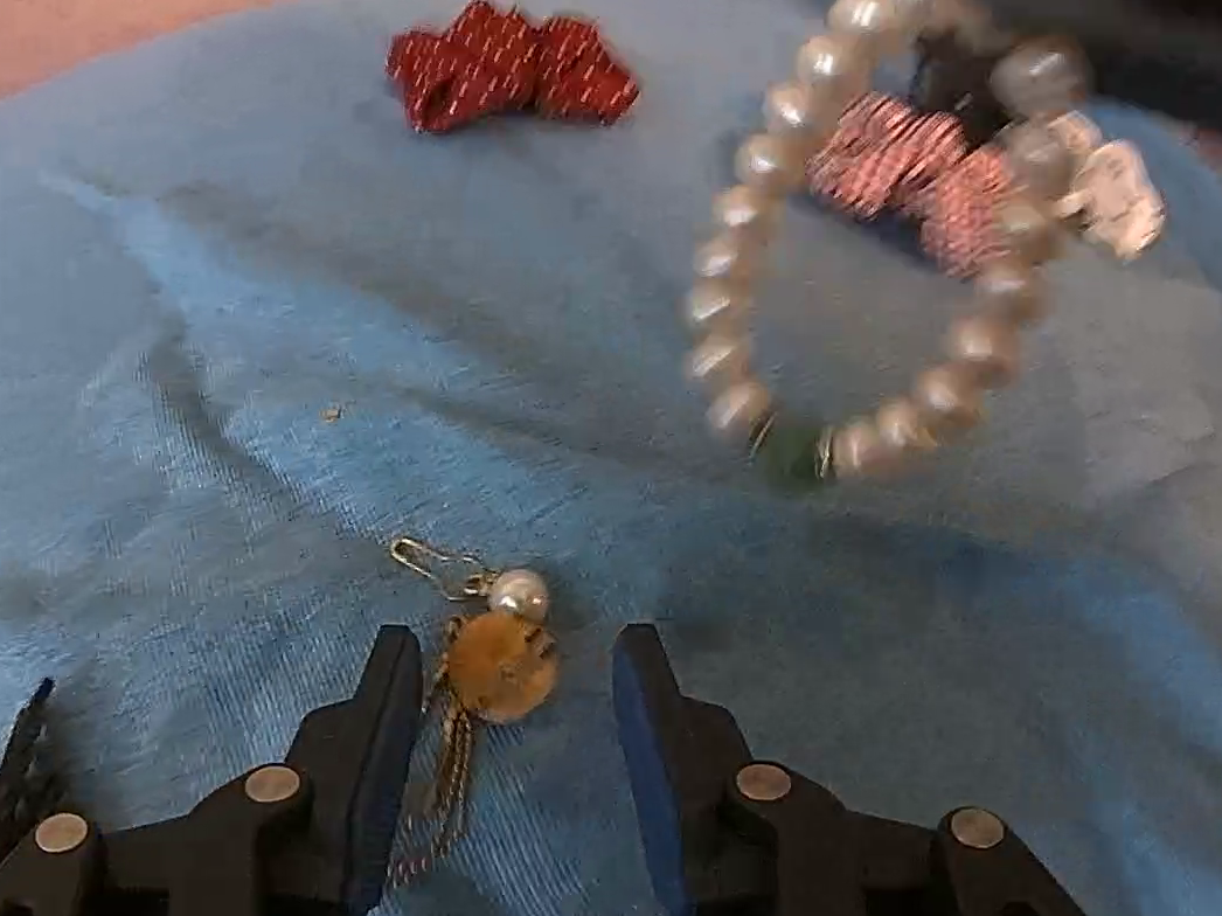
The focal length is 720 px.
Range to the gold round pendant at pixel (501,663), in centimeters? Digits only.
12.4
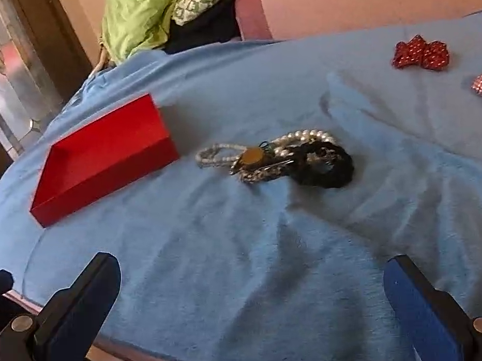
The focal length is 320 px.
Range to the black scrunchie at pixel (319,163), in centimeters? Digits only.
30.4
